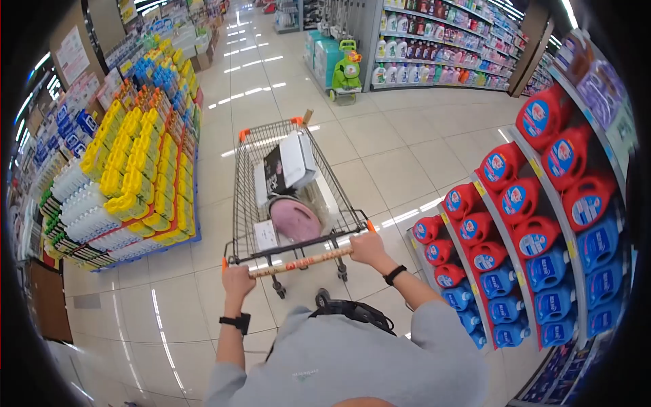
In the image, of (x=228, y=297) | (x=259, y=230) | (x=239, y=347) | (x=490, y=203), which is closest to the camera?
(x=239, y=347)

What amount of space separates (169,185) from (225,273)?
1.152 m

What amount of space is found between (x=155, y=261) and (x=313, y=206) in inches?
73.16

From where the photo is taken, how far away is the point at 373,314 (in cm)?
50.8

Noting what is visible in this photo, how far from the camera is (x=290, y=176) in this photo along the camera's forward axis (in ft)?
3.382

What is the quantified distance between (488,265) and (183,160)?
2.437m

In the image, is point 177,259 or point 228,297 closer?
point 228,297

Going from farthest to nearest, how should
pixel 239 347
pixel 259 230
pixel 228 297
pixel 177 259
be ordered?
1. pixel 177 259
2. pixel 259 230
3. pixel 228 297
4. pixel 239 347

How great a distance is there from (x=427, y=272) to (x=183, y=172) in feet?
7.217

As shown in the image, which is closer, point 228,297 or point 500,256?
point 228,297

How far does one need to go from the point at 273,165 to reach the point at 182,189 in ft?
3.138

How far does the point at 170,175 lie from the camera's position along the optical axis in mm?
1268

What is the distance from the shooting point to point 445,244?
1204mm

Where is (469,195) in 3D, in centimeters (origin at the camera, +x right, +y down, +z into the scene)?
(83.8, -1.2, 100.5)

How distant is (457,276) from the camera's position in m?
1.117

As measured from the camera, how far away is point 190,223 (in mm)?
1446

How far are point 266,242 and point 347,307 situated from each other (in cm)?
64.0

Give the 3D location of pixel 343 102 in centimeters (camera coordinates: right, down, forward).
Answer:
(22.2, -116.0, 235.5)

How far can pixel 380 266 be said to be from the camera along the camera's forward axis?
1.793ft

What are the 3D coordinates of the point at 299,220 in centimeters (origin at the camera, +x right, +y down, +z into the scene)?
(-13.5, 11.9, 109.1)

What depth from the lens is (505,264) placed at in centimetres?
79.2

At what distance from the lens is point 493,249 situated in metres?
0.876

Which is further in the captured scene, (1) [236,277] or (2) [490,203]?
(2) [490,203]
